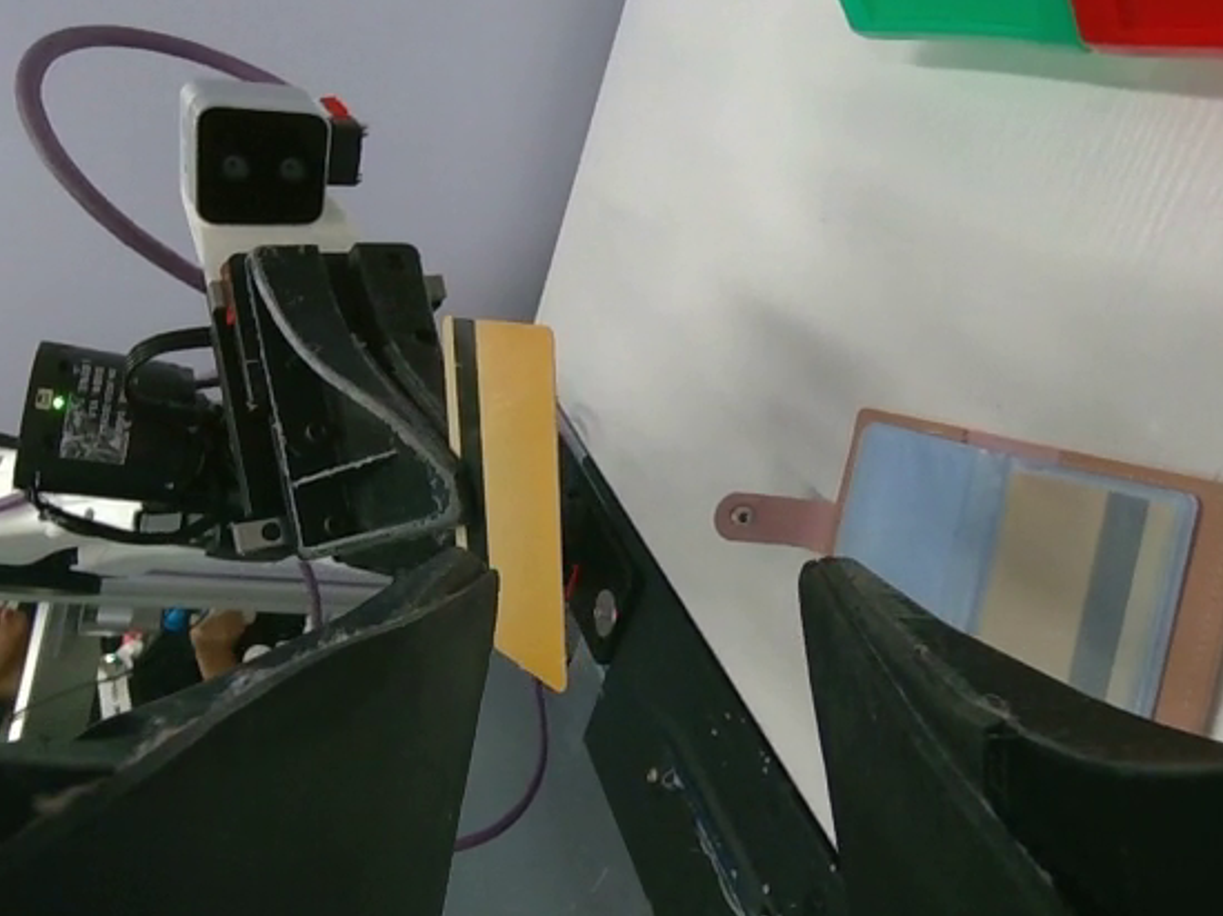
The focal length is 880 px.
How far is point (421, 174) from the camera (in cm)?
73.3
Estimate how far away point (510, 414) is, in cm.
20.5
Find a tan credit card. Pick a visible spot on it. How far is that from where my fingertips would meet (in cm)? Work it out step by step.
Where the fingertips would meet: pixel (646, 560), depth ≈ 14.9 cm
Tan credit card: pixel (501, 401), depth ≈ 20.7 cm
Ahead = object depth - fingertip depth = 20.7 - 14.9 = 5.8 cm
Right of the fingertips ≈ -3.5 cm
Down from the fingertips ≈ -3.0 cm
Straight-line distance = √(ahead² + right² + down²) = √(5.8² + (-3.5)² + (-3.0)²) = 7.4 cm
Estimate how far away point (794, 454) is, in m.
0.39
